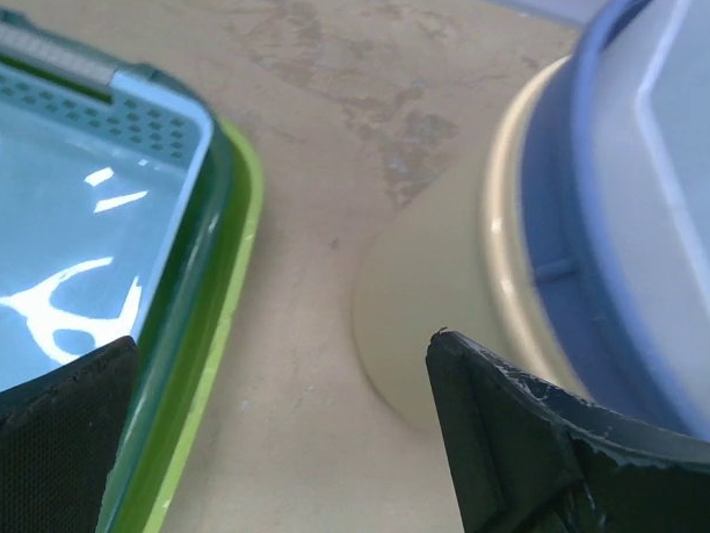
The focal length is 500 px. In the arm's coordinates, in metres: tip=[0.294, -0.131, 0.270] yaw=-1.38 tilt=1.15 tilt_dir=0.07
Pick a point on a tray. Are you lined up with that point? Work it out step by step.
Tray: at (227, 290)
Going straight down, the gripper lands at: (216, 387)
Gap right in the image ≈ -0.003 m
Gap up in the image ≈ 0.059 m
Image right, in the arm's axes = (cos(yaw), sin(yaw)) = (cos(-1.38), sin(-1.38)) = (0.190, -0.982)
Image up, in the arm's axes = (-sin(yaw), cos(yaw)) = (0.982, 0.190)
Move = gap right × image right + gap up × image up = -0.003 × (0.190, -0.982) + 0.059 × (0.982, 0.190) = (0.057, 0.014) m
Goal = tip + move = (0.294, -0.131) + (0.057, 0.014) = (0.351, -0.117) m
Length of the move = √(0.057² + 0.014²) = 0.059 m
Lined up (within 0.02 m)? 0.059 ≥ 0.02, so no
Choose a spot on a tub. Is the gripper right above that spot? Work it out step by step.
Tub: at (427, 290)
Going straight down, the gripper lands at: (216, 387)
Gap right in the image ≈ 0.103 m
Gap up in the image ≈ 0.047 m
Image right, in the arm's axes = (cos(yaw), sin(yaw)) = (cos(-1.38), sin(-1.38)) = (0.190, -0.982)
Image up, in the arm's axes = (-sin(yaw), cos(yaw)) = (0.982, 0.190)
Move = gap right × image right + gap up × image up = 0.103 × (0.190, -0.982) + 0.047 × (0.982, 0.190) = (0.066, -0.092) m
Goal = tip + move = (0.294, -0.131) + (0.066, -0.092) = (0.360, -0.223) m
Length of the move = √(0.066² + (-0.092)²) = 0.113 m
Lined up (within 0.02 m)? 0.113 ≥ 0.02, so no
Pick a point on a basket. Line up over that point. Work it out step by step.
Basket: at (85, 86)
Going straight down, the gripper lands at: (216, 387)
Gap right in the image ≈ -0.101 m
Gap up in the image ≈ 0.172 m
Image right, in the arm's axes = (cos(yaw), sin(yaw)) = (cos(-1.38), sin(-1.38)) = (0.190, -0.982)
Image up, in the arm's axes = (-sin(yaw), cos(yaw)) = (0.982, 0.190)
Move = gap right × image right + gap up × image up = -0.101 × (0.190, -0.982) + 0.172 × (0.982, 0.190) = (0.150, 0.132) m
Goal = tip + move = (0.294, -0.131) + (0.150, 0.132) = (0.444, 0.001) m
Length of the move = √(0.150² + 0.132²) = 0.200 m
Lined up already (within 0.02 m)? 0.200 ≥ 0.02, so no
